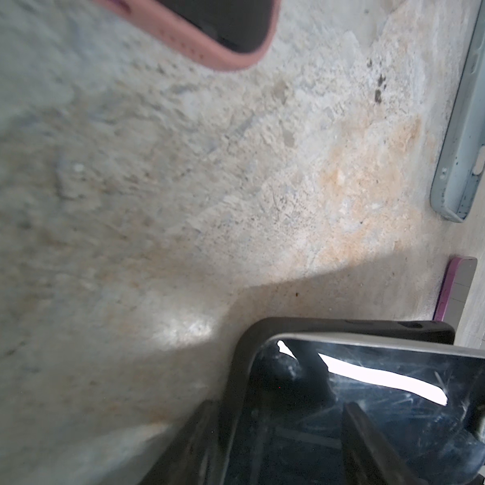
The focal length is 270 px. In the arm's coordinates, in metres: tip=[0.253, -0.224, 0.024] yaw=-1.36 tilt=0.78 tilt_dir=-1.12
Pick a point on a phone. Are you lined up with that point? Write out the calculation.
Phone: at (220, 32)
Going straight down, the gripper lands at: (269, 406)
Gap right in the image ≈ -0.012 m
Gap up in the image ≈ 0.104 m
Image right, in the arm's axes = (cos(yaw), sin(yaw)) = (cos(-1.36), sin(-1.36)) = (0.209, -0.978)
Image up, in the arm's axes = (-sin(yaw), cos(yaw)) = (0.978, 0.209)
Move = gap right * image right + gap up * image up = -0.012 * (0.209, -0.978) + 0.104 * (0.978, 0.209) = (0.099, 0.033) m
New position = tip + move = (0.253, -0.224) + (0.099, 0.033) = (0.352, -0.191) m
Distance to move = sqrt(0.099^2 + 0.033^2) = 0.104 m
Lined up (within 0.02 m)? 0.104 >= 0.02, so no
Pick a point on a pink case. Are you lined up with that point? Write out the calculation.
Pink case: at (191, 37)
Going straight down, the gripper lands at: (269, 406)
Gap right in the image ≈ -0.018 m
Gap up in the image ≈ 0.101 m
Image right, in the arm's axes = (cos(yaw), sin(yaw)) = (cos(-1.36), sin(-1.36)) = (0.209, -0.978)
Image up, in the arm's axes = (-sin(yaw), cos(yaw)) = (0.978, 0.209)
Move = gap right * image right + gap up * image up = -0.018 * (0.209, -0.978) + 0.101 * (0.978, 0.209) = (0.095, 0.039) m
New position = tip + move = (0.253, -0.224) + (0.095, 0.039) = (0.348, -0.185) m
Distance to move = sqrt(0.095^2 + 0.039^2) = 0.103 m
Lined up (within 0.02 m)? 0.103 >= 0.02, so no
